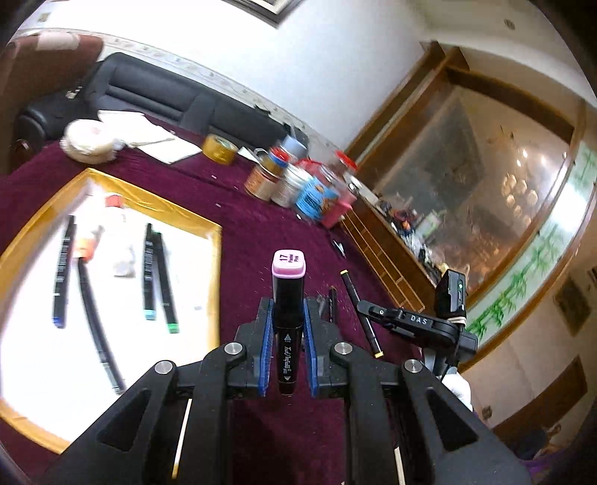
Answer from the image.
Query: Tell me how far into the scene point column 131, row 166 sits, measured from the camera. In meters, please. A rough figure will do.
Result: 0.35 m
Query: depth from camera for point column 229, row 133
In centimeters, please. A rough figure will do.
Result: 141 cm
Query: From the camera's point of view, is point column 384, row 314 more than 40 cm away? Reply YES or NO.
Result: NO
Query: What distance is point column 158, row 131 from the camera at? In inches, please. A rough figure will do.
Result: 20 in
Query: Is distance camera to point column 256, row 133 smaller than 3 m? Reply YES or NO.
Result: YES
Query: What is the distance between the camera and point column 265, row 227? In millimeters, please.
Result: 509 mm
